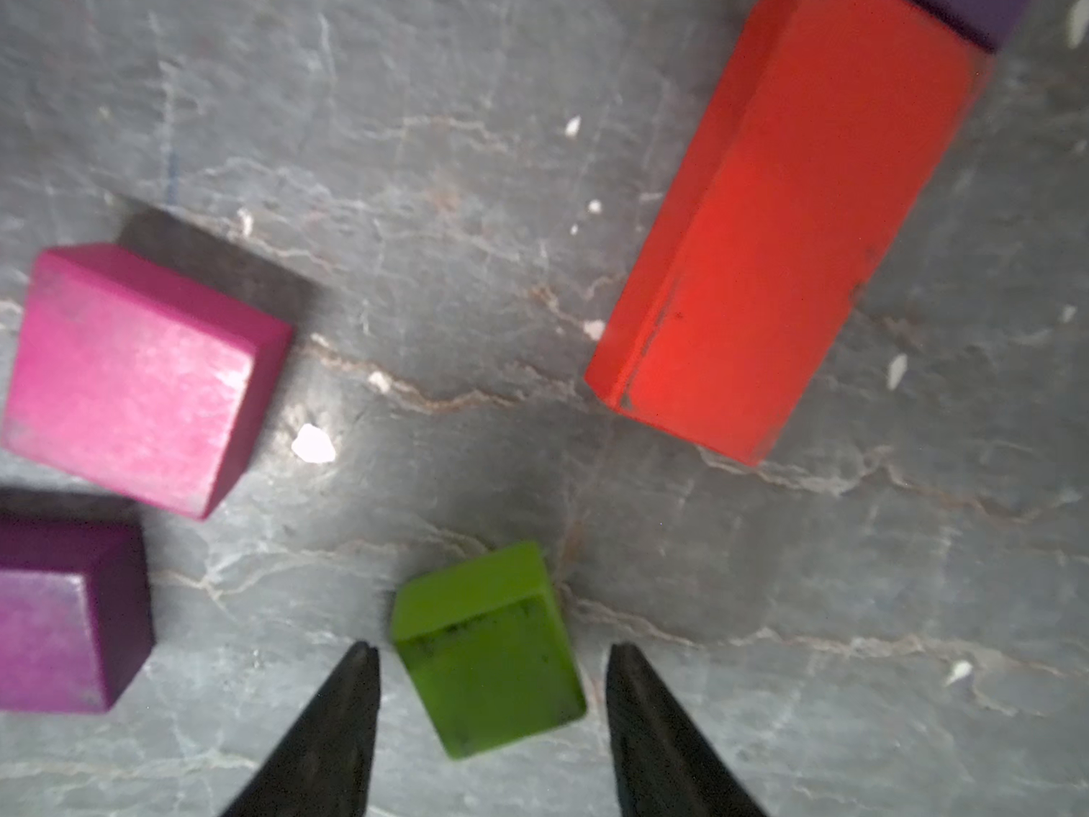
Width-wise, the green block at (479,637) comes in at 2.9 cm.
The camera is separated from the red block at (849,86) by 6.4 cm.
The estimated depth of the pink cube at (148,361) from the camera is 6.8 cm.
The pink cube at (148,361) and the red block at (849,86) are 10.1 cm apart.
